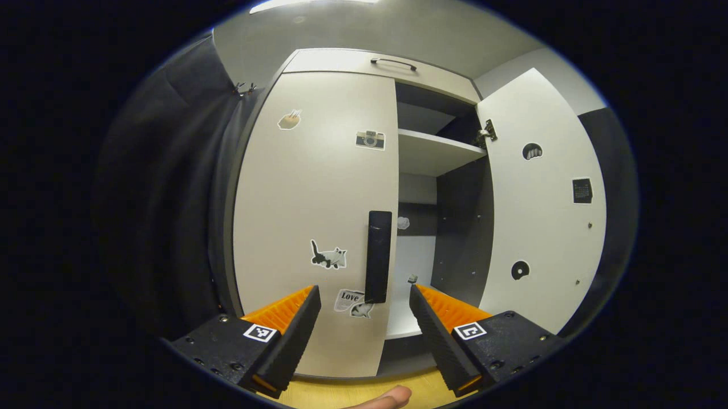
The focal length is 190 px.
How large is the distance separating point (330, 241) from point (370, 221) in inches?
2.65

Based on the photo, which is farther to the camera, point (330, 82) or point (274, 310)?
point (330, 82)

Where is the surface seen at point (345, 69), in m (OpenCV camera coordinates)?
(-0.039, -0.324, 0.283)

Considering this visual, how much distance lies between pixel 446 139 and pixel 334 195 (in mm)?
263

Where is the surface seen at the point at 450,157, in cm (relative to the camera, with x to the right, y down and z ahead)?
(21.2, -13.2, 40.0)

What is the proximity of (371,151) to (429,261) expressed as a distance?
501mm

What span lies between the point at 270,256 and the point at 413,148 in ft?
1.18

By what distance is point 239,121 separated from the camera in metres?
0.64

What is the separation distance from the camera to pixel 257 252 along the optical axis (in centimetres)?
22.2

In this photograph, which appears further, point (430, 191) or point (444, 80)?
point (430, 191)

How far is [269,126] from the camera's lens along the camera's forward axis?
24.3 cm

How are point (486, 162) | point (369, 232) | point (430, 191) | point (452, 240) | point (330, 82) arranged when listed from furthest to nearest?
point (430, 191) > point (452, 240) > point (486, 162) > point (330, 82) > point (369, 232)

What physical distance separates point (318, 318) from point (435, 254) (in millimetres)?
473

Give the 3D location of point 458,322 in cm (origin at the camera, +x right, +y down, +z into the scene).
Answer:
(5.5, 7.7, 7.3)

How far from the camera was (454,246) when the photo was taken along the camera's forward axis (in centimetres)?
47.1

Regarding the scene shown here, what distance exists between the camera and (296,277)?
22.8 centimetres

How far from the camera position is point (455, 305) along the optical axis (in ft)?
0.31

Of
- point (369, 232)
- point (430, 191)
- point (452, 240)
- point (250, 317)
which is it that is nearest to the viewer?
point (250, 317)

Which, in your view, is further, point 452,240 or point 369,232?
point 452,240

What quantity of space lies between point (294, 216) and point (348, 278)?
0.12 meters

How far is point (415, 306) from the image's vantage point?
0.12 meters

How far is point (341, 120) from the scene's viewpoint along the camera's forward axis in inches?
10.39

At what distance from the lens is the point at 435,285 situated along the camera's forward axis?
21.50 inches
